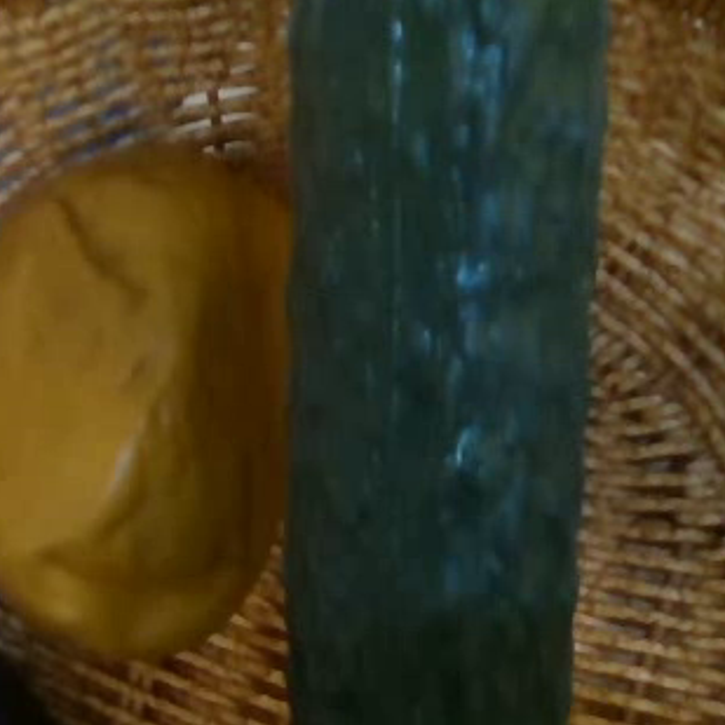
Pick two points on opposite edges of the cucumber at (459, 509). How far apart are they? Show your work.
Actual size ~ 3.5 cm
Endpoints: (292, 508), (578, 511)
Apparent size = sqrt((578 - 292)**2 + (511 - 508)**2) = 286 px
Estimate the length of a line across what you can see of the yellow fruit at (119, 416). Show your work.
Actual size ~ 8.6 cm
Endpoints: (115, 655), (125, 153)
Apparent size = sqrt((125 - 115)**2 + (655 - 153)**2) = 502 px
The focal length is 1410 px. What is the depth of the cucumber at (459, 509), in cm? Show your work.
Depth = focal length * actual size / apparent size = 1410 * 3.5 / 286 = 17.3 cm
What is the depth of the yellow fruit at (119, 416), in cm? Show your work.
Depth = focal length * actual size / apparent size = 1410 * 8.6 / 502 = 24.2 cm
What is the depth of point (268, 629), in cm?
26.7
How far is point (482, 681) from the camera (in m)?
0.167
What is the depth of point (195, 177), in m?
0.238
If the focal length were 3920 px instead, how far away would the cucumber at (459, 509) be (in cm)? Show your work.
Depth = focal length * actual size / apparent size = 3920 * 3.5 / 286 = 48.0 cm
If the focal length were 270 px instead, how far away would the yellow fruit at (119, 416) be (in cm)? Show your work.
Depth = focal length * actual size / apparent size = 270 * 8.6 / 502 = 4.6 cm
